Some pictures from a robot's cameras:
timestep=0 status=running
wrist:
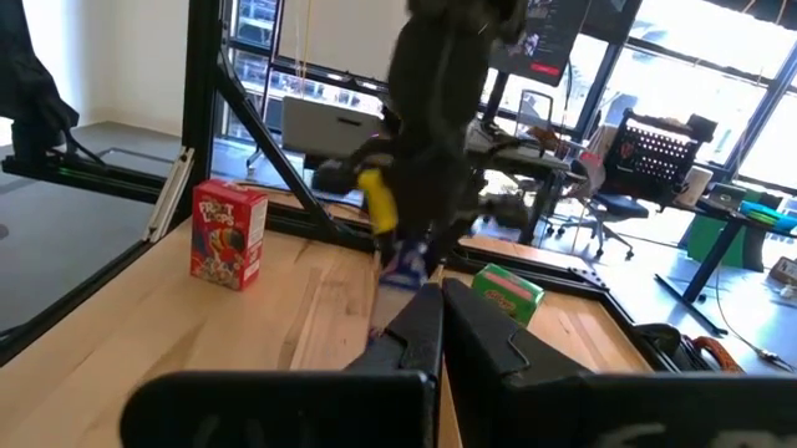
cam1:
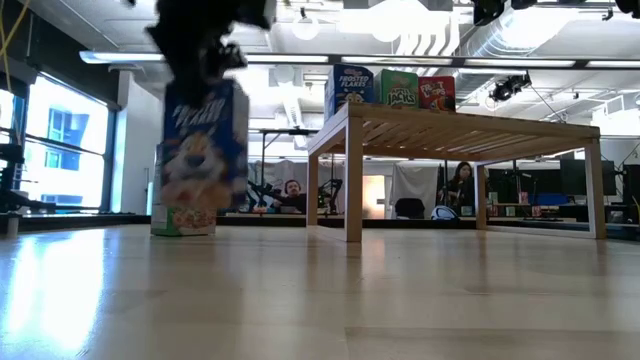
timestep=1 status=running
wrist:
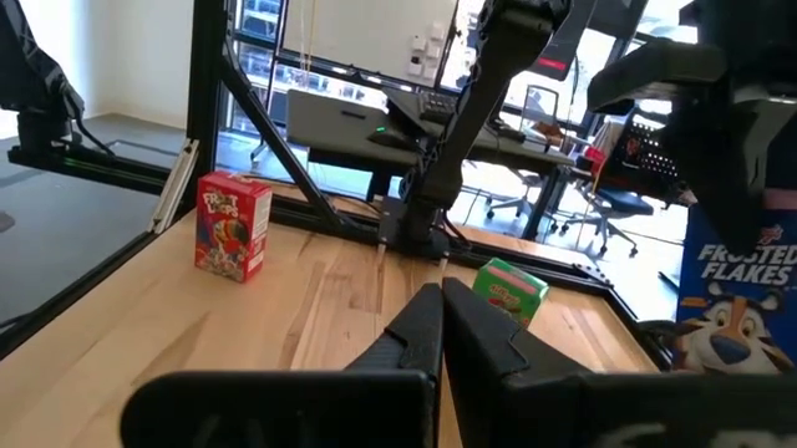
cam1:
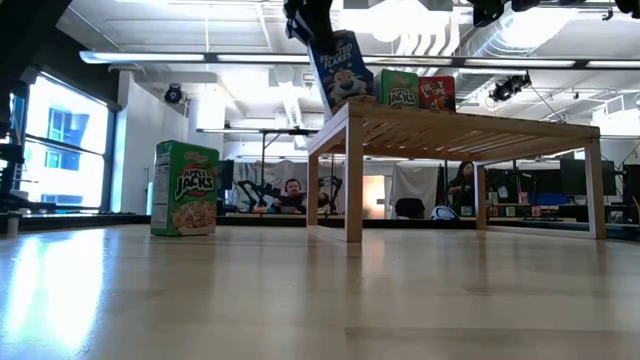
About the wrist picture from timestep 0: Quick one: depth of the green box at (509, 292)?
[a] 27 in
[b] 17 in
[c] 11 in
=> b
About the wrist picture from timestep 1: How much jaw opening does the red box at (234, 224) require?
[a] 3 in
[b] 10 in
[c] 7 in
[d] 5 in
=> a
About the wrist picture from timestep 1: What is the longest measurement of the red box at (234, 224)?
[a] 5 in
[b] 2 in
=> a
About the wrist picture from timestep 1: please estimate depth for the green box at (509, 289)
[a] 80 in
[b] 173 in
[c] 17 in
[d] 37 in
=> c
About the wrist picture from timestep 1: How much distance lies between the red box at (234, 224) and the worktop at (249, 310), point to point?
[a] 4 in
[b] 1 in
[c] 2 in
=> a
